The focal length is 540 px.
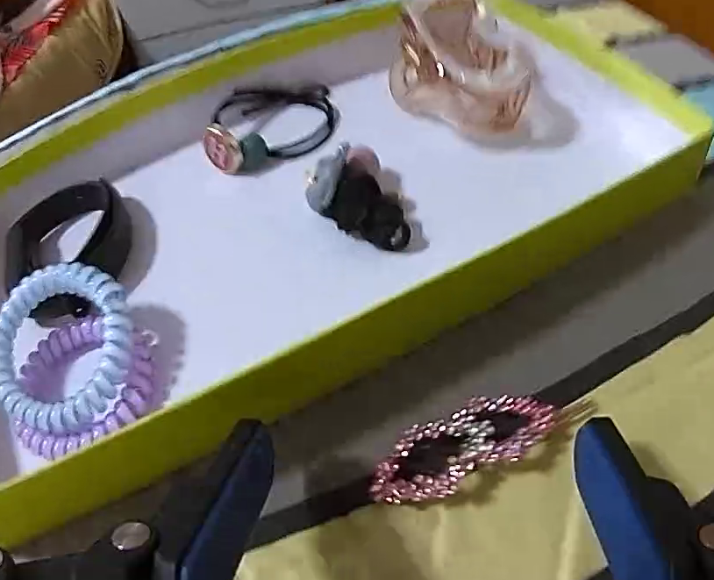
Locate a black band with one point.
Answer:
(71, 230)

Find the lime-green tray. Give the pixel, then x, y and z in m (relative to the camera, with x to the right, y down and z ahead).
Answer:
[341, 354], at (-0.004, 0.016, 0.132)

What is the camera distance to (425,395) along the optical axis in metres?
0.14

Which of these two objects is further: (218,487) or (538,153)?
(538,153)

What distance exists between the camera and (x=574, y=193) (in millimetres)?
182

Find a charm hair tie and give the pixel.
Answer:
(273,130)

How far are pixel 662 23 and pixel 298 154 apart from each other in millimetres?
896

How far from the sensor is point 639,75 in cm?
17.5

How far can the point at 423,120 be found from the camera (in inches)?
8.58

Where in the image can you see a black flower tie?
(356, 201)

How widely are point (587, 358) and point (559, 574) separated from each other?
62 millimetres

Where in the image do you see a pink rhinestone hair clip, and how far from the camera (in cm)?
[460, 446], 12.7 cm

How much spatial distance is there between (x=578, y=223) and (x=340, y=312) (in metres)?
0.07

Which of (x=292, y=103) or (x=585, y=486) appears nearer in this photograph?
(x=585, y=486)

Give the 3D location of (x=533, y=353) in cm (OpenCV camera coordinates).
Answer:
(5.0, 1.8, 14.7)

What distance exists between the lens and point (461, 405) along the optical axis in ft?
0.46

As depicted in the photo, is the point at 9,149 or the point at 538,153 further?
the point at 9,149

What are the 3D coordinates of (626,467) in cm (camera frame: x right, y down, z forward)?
(5.0, 3.4, 8.9)

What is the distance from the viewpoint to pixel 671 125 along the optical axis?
0.17 m

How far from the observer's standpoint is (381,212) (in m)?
0.17

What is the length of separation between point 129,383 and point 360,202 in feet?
0.30

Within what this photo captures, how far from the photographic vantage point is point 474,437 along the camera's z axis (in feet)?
0.42
